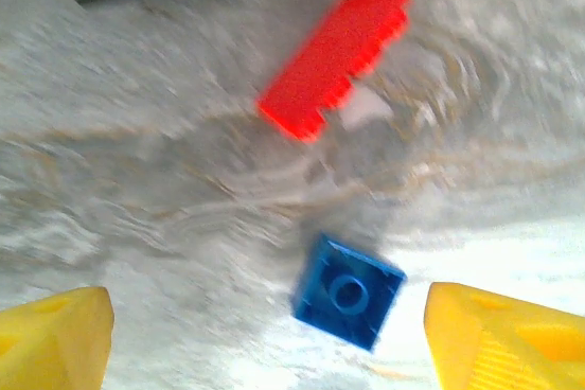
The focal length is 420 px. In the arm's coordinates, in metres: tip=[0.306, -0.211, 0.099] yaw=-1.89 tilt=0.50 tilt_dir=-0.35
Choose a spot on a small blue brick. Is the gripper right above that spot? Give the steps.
Small blue brick: pixel (348, 293)
Going straight down, the gripper lands at: (263, 246)
Gap right in the picture ≈ 0.032 m
Gap up in the picture ≈ -0.014 m
Picture right, in the arm's axes = (cos(yaw), sin(yaw)) = (cos(-1.89), sin(-1.89)) = (-0.314, -0.949)
Picture up, in the arm's axes = (-sin(yaw), cos(yaw)) = (0.949, -0.314)
Move = gap right · picture right + gap up · picture up = 0.032 · (-0.314, -0.949) + (-0.014) · (0.949, -0.314) = (-0.023, -0.026) m
Target = tip + move = (0.306, -0.211) + (-0.023, -0.026) = (0.283, -0.237) m
Length of the move = √((-0.023)² + (-0.026)²) = 0.035 m
Lined up (within 0.02 m)? 0.035 ≥ 0.02, so no
